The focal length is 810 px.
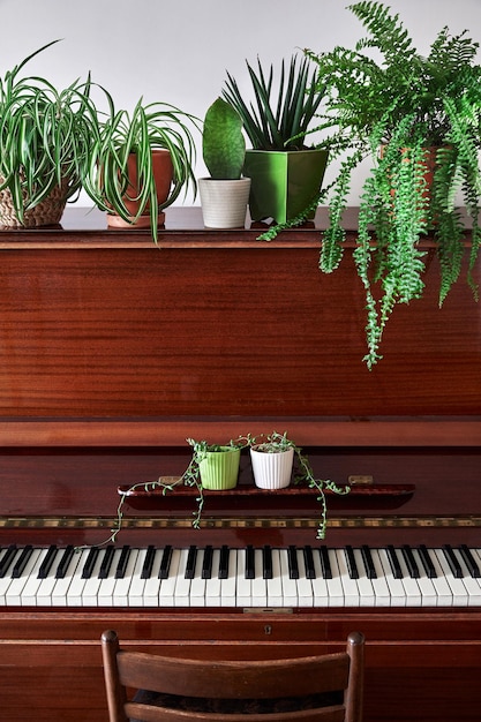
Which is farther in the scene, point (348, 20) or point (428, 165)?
point (348, 20)

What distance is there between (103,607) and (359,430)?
753 mm

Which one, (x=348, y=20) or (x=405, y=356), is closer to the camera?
(x=405, y=356)

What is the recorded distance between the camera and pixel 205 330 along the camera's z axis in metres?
1.99

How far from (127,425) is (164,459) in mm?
132

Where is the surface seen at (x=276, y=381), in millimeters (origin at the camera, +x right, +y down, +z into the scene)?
(89, 50, 2018)

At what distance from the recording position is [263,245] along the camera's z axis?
6.15 feet

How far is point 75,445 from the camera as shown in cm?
206

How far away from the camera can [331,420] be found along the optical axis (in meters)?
2.04

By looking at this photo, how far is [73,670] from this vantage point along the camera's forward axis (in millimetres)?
2119

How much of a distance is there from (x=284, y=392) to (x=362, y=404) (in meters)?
0.20

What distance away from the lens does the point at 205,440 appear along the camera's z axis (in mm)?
2035

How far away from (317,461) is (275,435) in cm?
18

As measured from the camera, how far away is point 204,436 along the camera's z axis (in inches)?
80.1

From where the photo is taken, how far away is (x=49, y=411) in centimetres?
204

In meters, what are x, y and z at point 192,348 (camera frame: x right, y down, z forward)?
(-0.12, -0.03, 2.00)

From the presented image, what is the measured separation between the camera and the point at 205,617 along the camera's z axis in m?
1.87

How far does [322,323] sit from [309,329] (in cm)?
3

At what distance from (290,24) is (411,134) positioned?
82 centimetres

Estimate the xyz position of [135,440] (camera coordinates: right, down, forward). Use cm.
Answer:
(-27, 20, 205)
